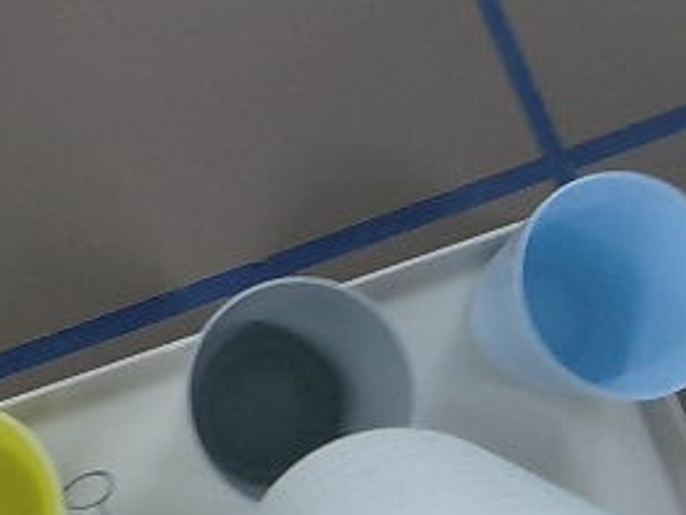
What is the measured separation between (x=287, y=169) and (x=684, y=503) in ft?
0.736

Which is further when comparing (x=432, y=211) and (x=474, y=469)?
(x=432, y=211)

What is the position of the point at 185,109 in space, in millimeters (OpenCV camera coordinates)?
(-66, -63, 512)

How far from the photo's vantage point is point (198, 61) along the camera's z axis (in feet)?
1.697

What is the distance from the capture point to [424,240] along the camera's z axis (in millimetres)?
542

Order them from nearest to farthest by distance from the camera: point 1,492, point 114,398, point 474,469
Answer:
1. point 474,469
2. point 1,492
3. point 114,398

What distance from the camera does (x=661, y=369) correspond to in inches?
18.83

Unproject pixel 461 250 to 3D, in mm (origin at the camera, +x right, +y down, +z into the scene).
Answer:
(50, -3, 539)

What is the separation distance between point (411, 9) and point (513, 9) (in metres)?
0.051

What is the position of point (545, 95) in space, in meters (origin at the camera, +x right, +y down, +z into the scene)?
(0.092, -0.075, 0.575)

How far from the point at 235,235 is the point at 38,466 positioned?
14.4 centimetres

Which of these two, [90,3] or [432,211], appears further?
[432,211]

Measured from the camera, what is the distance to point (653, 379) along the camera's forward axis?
476mm

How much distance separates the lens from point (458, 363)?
537 mm

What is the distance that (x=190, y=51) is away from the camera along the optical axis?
517 millimetres

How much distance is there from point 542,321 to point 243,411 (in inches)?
5.27

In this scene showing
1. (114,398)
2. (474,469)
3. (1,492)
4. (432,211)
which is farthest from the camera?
(432,211)

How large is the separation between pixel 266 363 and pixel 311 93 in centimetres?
12.2

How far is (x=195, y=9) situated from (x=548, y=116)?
17.0 cm

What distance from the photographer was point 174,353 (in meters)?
0.490

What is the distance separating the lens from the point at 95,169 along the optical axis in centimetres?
49.4

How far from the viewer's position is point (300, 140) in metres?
0.529

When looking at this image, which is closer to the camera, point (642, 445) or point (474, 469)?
point (474, 469)
